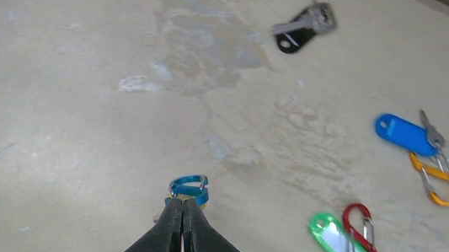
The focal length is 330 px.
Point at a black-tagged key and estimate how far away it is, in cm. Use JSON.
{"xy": [302, 29], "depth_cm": 25.7}
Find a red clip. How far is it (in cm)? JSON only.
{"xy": [360, 232], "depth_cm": 24.0}
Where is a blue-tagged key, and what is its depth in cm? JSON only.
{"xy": [405, 134], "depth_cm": 24.5}
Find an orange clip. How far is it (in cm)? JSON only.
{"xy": [430, 179], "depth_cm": 24.6}
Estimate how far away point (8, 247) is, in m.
0.237
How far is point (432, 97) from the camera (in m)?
0.255
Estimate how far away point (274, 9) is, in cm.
26.2
